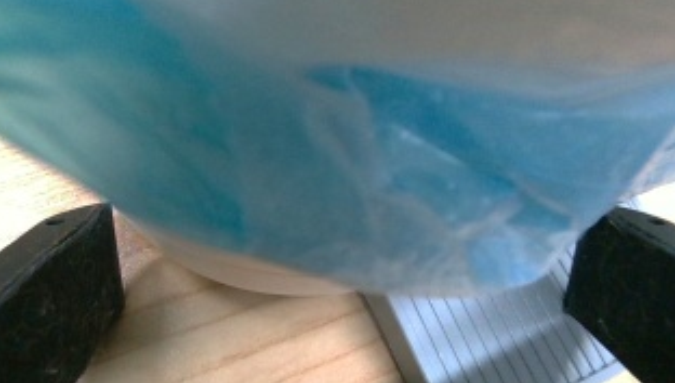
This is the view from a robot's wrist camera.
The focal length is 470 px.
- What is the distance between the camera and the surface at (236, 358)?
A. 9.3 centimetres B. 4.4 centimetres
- A
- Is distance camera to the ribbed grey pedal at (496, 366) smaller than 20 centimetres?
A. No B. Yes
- B
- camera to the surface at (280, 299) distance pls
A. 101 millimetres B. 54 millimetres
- A
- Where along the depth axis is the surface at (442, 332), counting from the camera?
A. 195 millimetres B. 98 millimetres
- B
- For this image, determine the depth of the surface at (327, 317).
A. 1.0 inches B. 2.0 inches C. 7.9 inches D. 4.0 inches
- D
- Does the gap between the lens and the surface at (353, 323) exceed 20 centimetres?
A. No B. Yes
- A
